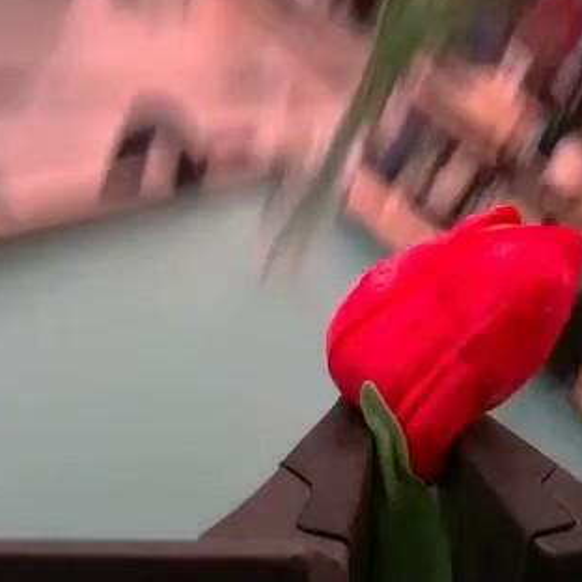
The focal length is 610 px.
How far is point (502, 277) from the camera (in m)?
0.088
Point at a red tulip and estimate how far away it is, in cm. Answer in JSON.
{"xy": [448, 321], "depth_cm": 8.9}
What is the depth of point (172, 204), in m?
0.507
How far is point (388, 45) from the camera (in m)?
0.426
